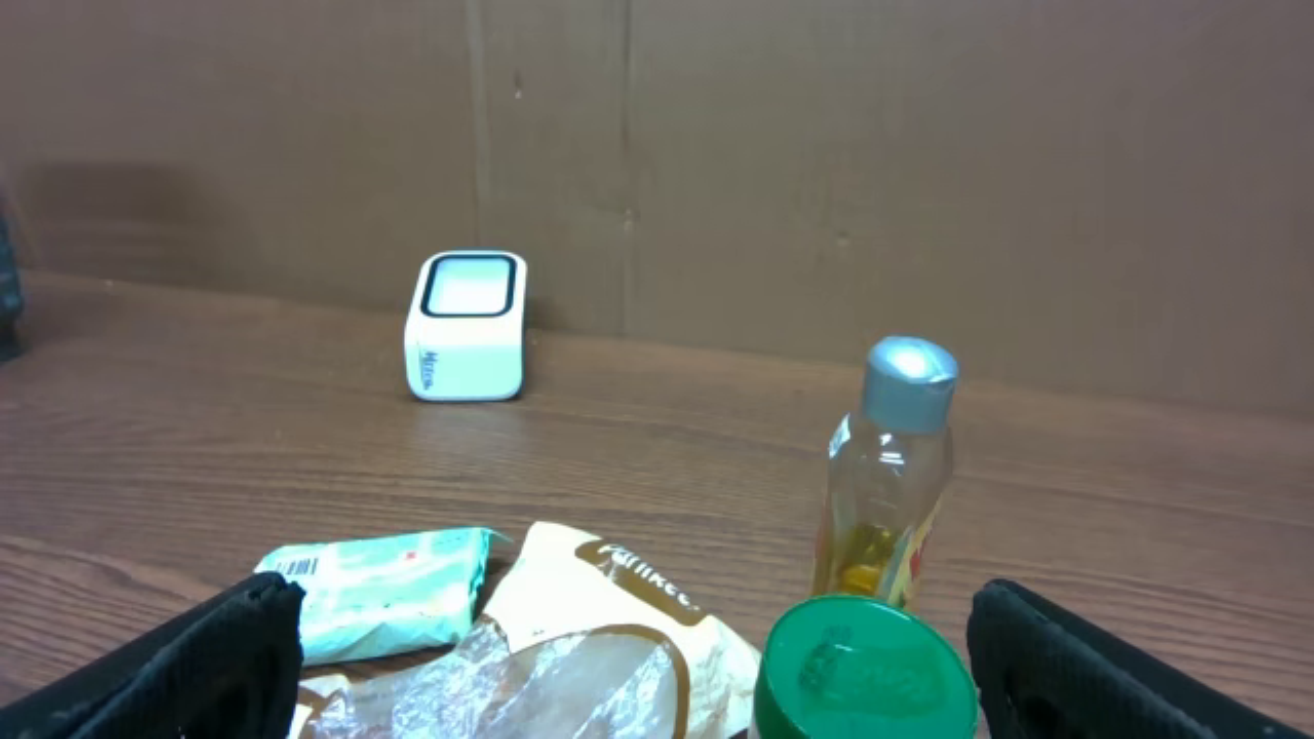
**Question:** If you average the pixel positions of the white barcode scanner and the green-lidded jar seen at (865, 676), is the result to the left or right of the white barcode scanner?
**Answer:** Right.

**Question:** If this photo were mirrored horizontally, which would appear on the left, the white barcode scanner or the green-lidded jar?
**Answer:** The green-lidded jar.

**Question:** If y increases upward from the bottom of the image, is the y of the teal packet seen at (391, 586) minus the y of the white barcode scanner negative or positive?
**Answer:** Negative.

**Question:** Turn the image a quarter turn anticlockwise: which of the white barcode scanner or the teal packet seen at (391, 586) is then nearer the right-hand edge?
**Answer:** The teal packet.

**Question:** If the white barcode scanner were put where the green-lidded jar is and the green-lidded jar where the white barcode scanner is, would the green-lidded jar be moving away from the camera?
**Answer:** Yes.

